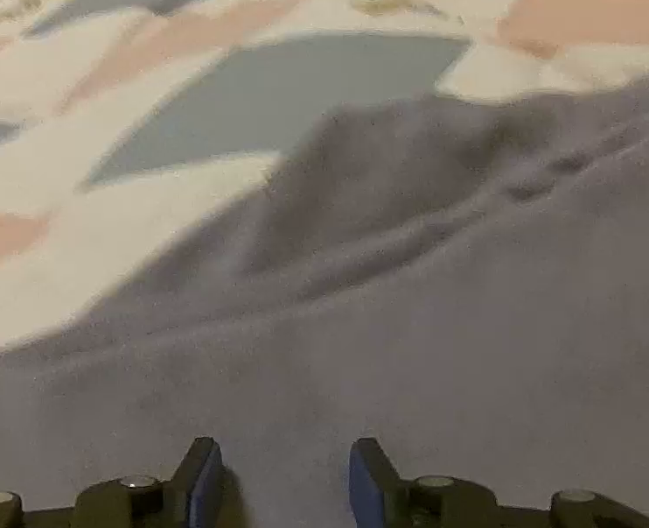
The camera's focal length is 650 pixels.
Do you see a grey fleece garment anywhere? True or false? True
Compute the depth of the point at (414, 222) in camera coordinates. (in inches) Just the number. 8.7
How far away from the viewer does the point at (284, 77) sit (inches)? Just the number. 13.1
